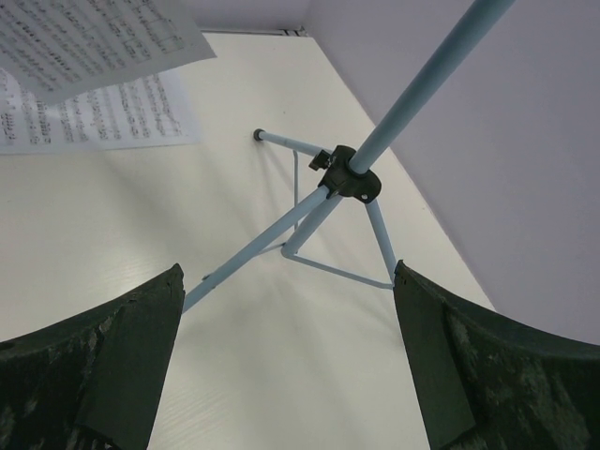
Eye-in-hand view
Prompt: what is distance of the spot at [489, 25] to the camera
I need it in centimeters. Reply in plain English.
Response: From where the picture was taken, the spot at [489, 25] is about 22.3 cm away.

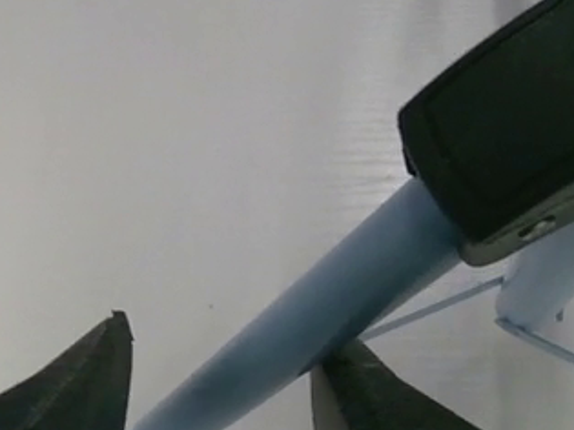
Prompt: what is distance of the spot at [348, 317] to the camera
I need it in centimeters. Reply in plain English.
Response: From where the picture was taken, the spot at [348, 317] is about 11.6 cm away.

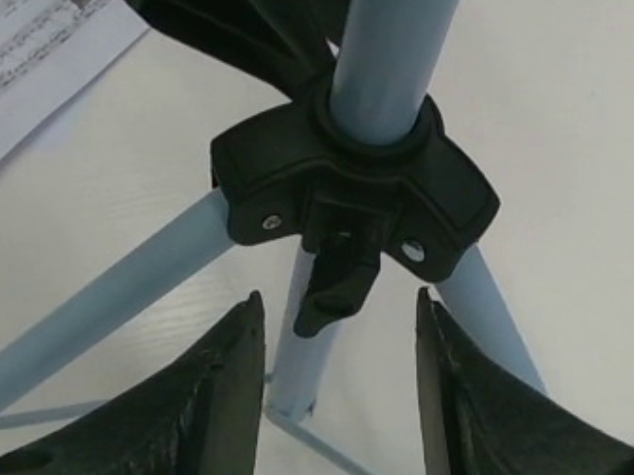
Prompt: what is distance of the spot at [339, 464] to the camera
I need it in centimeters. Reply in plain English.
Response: From where the picture was taken, the spot at [339, 464] is about 35.2 cm away.

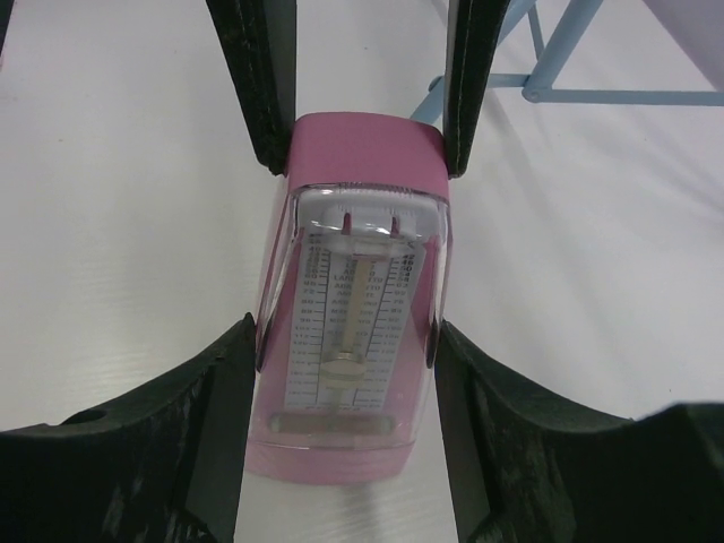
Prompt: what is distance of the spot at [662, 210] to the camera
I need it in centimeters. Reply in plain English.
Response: From where the picture was taken, the spot at [662, 210] is about 38.6 cm away.

